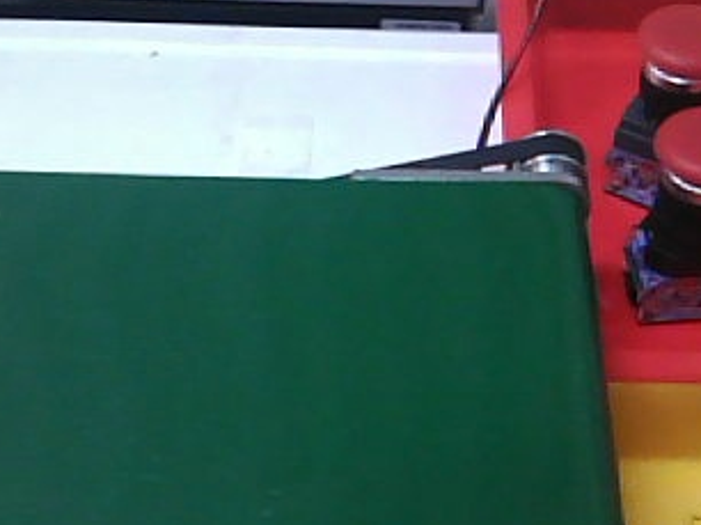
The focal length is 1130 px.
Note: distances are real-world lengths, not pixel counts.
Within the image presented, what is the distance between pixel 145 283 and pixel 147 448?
0.200 feet

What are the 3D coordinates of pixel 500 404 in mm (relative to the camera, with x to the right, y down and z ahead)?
(42, 40, 313)

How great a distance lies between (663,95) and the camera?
1.383ft

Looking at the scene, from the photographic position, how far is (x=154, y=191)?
14.70 inches

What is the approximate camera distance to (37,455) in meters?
0.305

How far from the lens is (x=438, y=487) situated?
0.965 feet

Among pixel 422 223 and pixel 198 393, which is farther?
pixel 422 223

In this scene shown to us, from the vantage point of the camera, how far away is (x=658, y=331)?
416 mm

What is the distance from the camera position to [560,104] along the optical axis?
0.512 m

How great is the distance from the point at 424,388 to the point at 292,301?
0.168 feet

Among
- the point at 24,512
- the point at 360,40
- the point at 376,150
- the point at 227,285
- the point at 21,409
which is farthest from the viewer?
the point at 360,40

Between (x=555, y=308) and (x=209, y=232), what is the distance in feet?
0.365

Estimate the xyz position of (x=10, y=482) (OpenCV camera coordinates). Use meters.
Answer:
(-0.089, 0.058, 0.298)

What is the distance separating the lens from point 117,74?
53.2cm

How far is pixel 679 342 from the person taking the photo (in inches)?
16.20

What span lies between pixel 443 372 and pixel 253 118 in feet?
0.731

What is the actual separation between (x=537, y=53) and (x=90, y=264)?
0.232 m

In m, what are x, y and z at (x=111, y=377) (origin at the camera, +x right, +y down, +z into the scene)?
(-0.068, 0.033, 0.322)

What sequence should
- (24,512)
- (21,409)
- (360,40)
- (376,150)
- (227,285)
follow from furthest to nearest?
(360,40) > (376,150) > (227,285) > (21,409) > (24,512)

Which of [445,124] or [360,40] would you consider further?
[360,40]

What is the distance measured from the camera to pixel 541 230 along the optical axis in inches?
14.11

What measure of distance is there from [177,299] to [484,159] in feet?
0.386
